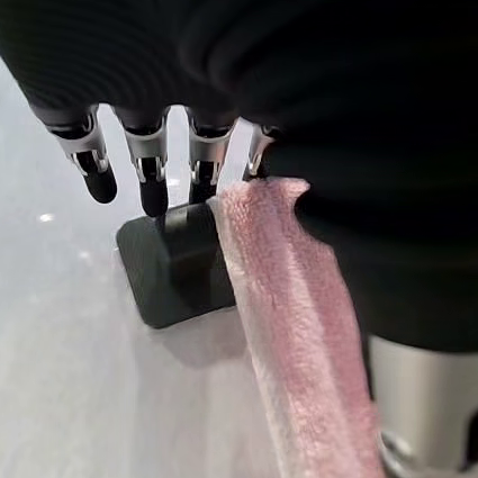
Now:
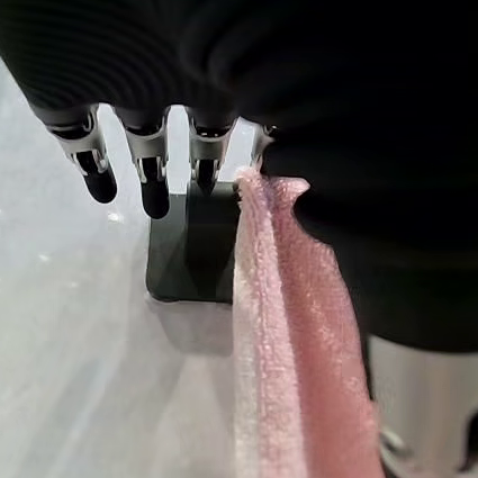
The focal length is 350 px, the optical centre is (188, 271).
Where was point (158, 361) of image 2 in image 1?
[180, 387]
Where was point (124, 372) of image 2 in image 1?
[153, 410]
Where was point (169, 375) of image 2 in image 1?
[195, 395]
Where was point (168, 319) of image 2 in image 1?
[173, 344]
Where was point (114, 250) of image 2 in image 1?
[95, 297]
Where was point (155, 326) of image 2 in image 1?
[165, 355]
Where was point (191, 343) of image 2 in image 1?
[204, 357]
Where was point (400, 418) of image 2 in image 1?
on the gripper
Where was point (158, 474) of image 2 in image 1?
out of view
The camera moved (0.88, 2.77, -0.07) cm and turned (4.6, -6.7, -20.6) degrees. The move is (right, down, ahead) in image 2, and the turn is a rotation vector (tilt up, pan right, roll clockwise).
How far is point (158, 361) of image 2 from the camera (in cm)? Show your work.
Same point in image 1: (180, 387)
Lens distortion: small
With the camera's turn undone = (180, 387) rotated by (-4.6, 6.7, 20.6) degrees = (174, 415)
Disparity in y = 415 - 361 = 54 px
Pixels from centre = 415 - 271 = 144 px
Depth = (focal length * move down - pixels from centre * move ahead) / disparity = (350 * 2.77 - 144 * (-0.07)) / 54 = (969.5 - (-10.08)) / 54 = 979.58 / 54 = 18.1 cm
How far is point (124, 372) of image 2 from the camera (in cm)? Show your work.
Same point in image 1: (153, 410)
Lens distortion: small
With the camera's turn undone = (153, 410) rotated by (-4.6, 6.7, 20.6) degrees = (140, 426)
Disparity in y = 426 - 372 = 54 px
Pixels from centre = 426 - 271 = 155 px
Depth = (focal length * move down - pixels from centre * move ahead) / disparity = (350 * 2.77 - 155 * (-0.07)) / 54 = (969.5 - (-10.85)) / 54 = 980.35 / 54 = 18.2 cm
